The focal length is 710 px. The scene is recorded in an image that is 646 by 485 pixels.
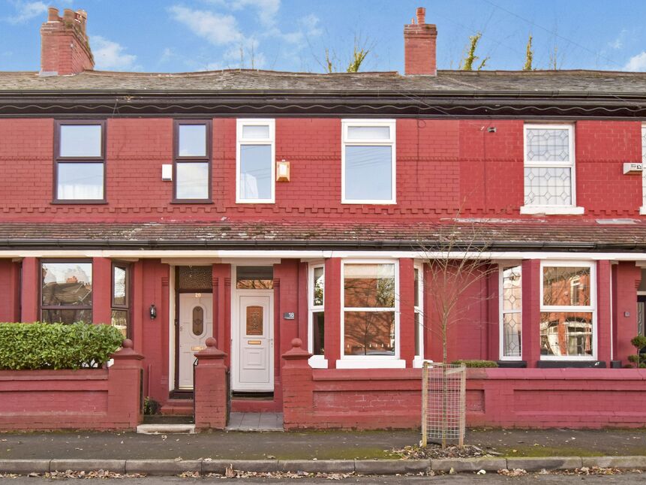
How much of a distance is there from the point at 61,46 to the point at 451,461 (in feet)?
39.0

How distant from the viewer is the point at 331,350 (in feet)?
40.7

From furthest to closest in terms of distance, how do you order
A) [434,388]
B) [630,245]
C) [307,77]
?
1. [307,77]
2. [630,245]
3. [434,388]

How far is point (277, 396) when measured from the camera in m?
13.0

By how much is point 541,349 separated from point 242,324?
5564 millimetres

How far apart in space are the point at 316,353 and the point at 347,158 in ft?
12.2

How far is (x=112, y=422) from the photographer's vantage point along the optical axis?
10815 millimetres

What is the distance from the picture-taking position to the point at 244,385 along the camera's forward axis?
13.5 m

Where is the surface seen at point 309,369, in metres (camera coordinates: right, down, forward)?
(-0.21, 1.95, 10.89)

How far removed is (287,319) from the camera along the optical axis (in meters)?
13.1

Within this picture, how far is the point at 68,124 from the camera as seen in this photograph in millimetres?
13406

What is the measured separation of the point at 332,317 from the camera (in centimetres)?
1239

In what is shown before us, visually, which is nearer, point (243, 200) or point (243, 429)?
point (243, 429)

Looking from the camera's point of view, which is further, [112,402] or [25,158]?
[25,158]

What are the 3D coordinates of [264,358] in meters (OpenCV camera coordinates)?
(-1.12, 2.23, 13.66)

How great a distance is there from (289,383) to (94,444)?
2.91m

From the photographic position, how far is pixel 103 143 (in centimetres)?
1343

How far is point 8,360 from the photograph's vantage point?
35.4 ft

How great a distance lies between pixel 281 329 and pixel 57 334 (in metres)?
4.00

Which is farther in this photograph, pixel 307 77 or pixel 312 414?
pixel 307 77

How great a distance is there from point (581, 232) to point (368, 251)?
392cm

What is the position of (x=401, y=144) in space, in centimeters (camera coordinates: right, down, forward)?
(148, -186, 1349)

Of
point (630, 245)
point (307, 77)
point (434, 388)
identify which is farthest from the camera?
point (307, 77)
